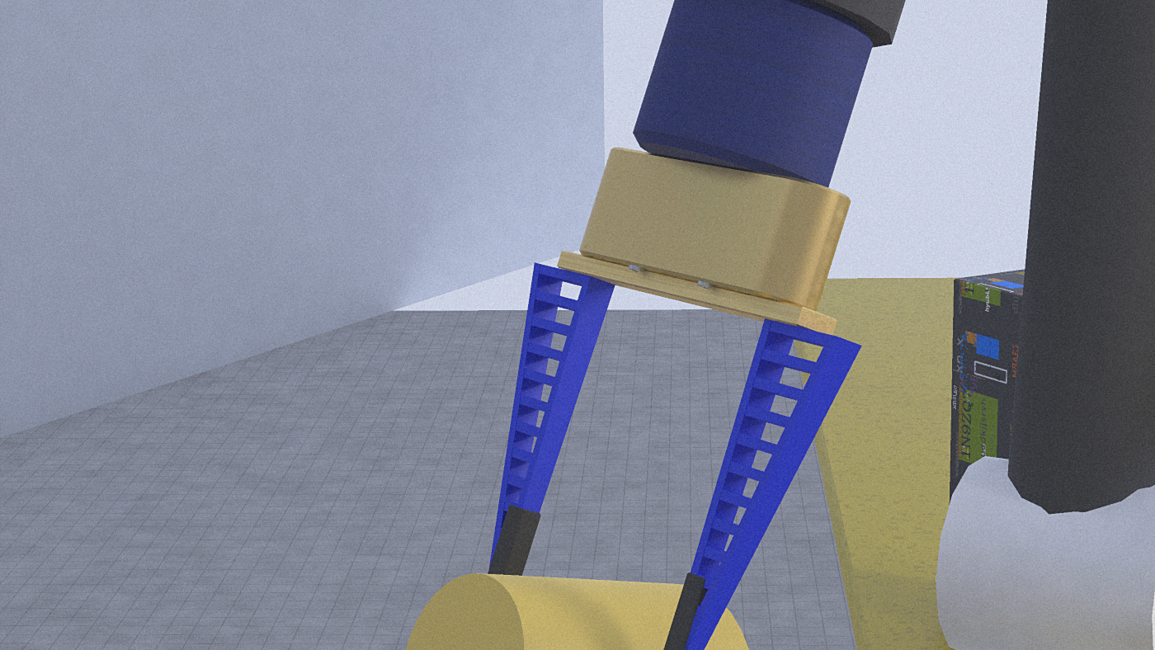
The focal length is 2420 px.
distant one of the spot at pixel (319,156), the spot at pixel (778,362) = spot at pixel (319,156)
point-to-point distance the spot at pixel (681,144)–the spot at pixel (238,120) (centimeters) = 435.6
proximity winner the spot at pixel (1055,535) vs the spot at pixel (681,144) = spot at pixel (681,144)
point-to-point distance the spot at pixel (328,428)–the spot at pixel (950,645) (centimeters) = 341.5
